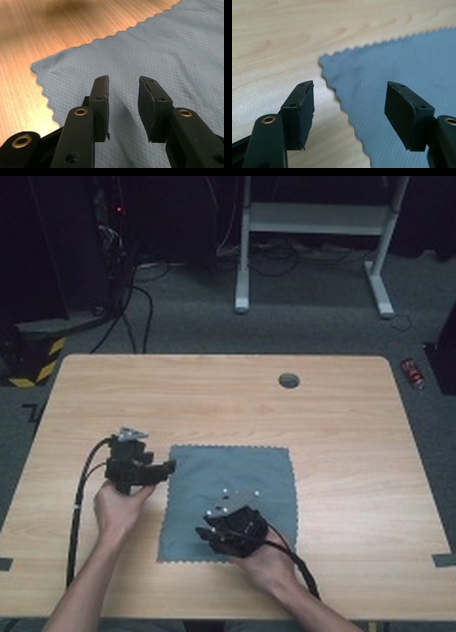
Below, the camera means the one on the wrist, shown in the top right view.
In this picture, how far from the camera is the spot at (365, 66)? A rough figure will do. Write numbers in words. Seventeen centimetres
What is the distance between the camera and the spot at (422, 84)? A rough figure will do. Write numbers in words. Eighteen centimetres
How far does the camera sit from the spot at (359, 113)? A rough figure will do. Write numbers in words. Fifteen centimetres
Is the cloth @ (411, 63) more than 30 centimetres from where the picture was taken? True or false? False
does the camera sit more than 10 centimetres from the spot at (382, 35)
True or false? True
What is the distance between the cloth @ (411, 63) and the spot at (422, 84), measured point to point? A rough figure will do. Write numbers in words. Three centimetres
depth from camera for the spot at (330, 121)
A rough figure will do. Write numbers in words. Fourteen centimetres
